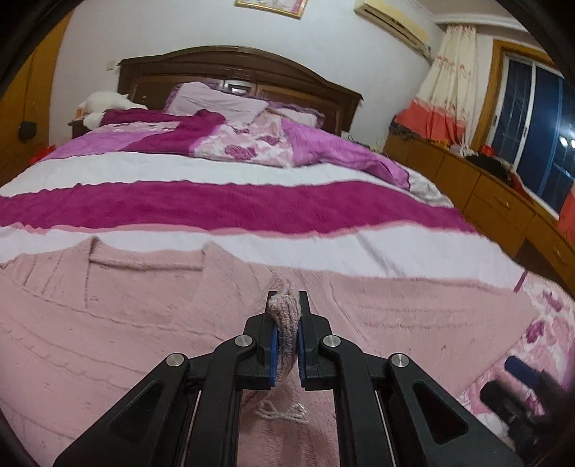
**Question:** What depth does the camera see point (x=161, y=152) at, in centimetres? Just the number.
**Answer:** 49.5

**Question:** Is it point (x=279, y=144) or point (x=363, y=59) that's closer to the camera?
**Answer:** point (x=279, y=144)

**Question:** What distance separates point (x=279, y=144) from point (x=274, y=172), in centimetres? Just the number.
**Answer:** 19.7

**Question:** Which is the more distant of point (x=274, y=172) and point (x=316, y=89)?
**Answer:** point (x=316, y=89)

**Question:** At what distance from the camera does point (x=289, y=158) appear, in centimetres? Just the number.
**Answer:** 57.3

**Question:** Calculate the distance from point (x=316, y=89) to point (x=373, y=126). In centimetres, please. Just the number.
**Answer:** 72.7

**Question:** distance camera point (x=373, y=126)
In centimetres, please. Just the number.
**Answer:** 186.7

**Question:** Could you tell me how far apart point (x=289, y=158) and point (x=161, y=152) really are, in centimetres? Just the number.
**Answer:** 35.5

